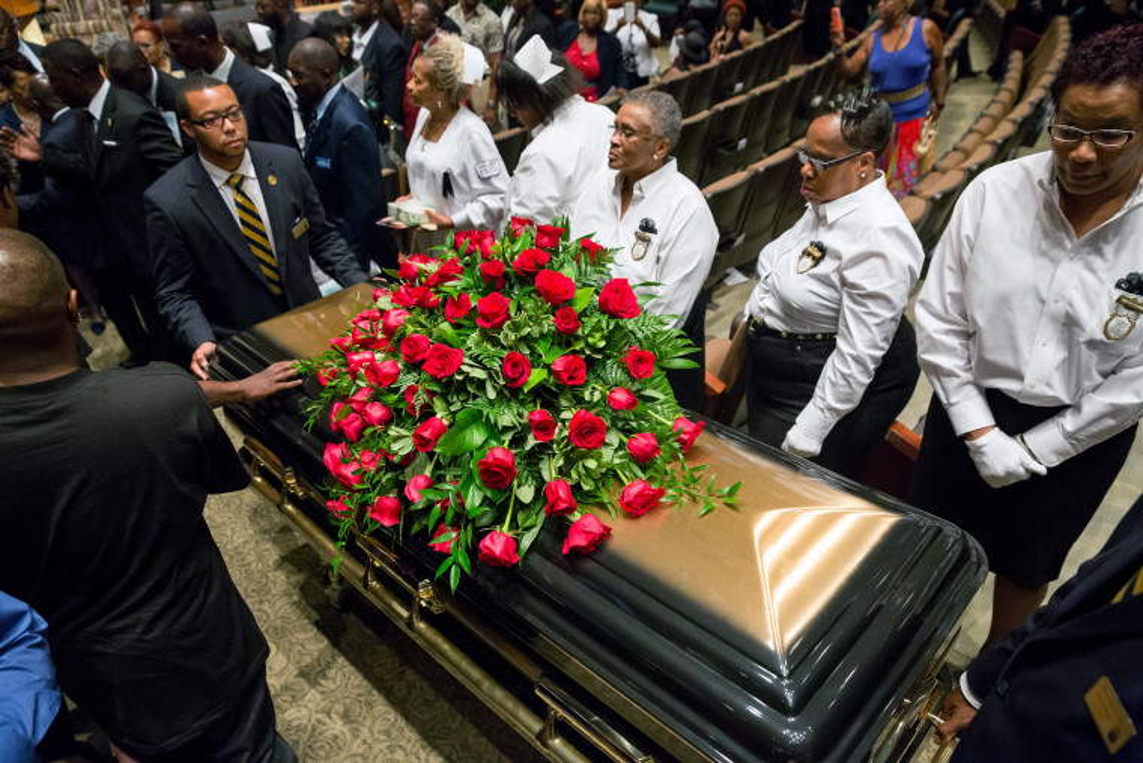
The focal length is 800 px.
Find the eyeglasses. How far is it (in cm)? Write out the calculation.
Position in the image: (1094, 134)
Endpoints: (1049, 131), (1133, 137)
Size in pixels = sqrt((1133 - 1049)^2 + (137 - 131)^2) = 84 px
Actual size: about 14.3 cm
Depth = focal length * actual size / size in pixels = 800 * 14.3 / 84 = 136.2 cm
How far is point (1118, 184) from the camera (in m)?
1.41
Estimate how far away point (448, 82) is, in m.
2.60
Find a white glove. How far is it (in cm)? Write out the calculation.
Position in the image: (1002, 459)
Endpoints: (966, 443), (1044, 474)
Size in pixels = sqrt((1044 - 966)^2 + (474 - 443)^2) = 84 px
Actual size: about 17.0 cm
Depth = focal length * actual size / size in pixels = 800 * 17.0 / 84 = 161.9 cm
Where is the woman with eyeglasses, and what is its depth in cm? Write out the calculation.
Position in the image: (836, 301)
Endpoints: (818, 461), (858, 94)
Size in pixels = sqrt((858 - 818)^2 + (461 - 94)^2) = 369 px
Actual size: about 85.2 cm
Depth = focal length * actual size / size in pixels = 800 * 85.2 / 369 = 184.7 cm
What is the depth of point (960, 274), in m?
1.63
